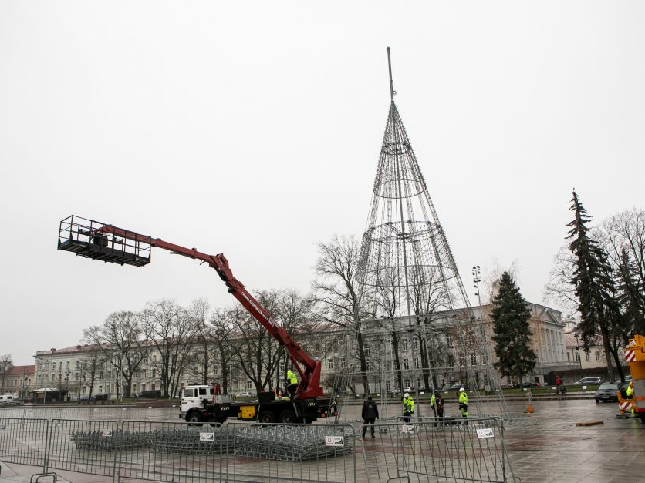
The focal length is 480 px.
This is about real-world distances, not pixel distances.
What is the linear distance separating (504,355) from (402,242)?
39.5 m

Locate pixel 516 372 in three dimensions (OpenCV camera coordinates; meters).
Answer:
(20.81, 14.08, 51.69)

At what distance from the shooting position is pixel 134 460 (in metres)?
12.1

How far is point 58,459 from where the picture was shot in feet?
39.5

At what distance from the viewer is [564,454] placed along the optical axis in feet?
37.1

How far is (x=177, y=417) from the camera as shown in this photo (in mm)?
33841

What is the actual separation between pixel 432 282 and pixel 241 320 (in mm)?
33958

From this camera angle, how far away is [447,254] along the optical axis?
1834 centimetres

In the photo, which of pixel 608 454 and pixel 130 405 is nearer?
pixel 608 454

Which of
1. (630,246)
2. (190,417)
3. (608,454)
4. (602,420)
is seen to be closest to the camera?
(608,454)

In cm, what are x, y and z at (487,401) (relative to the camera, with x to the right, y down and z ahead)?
(1153, 1118, 3356)

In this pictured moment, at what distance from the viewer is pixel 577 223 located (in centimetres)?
4028

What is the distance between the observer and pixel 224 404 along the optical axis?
21889 mm

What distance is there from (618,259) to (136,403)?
5392 centimetres

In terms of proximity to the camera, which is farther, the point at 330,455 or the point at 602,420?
the point at 602,420

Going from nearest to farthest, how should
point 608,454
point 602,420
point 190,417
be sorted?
point 608,454
point 602,420
point 190,417

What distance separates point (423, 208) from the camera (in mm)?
18860

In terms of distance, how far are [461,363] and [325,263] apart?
18.7 metres

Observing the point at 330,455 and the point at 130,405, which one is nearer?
the point at 330,455

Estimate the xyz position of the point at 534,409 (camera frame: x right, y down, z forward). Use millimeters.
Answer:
(11762, 9348, 26764)

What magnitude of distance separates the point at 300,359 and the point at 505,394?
3051 cm

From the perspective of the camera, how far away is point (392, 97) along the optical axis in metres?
20.5

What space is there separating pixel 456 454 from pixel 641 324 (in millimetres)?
33778
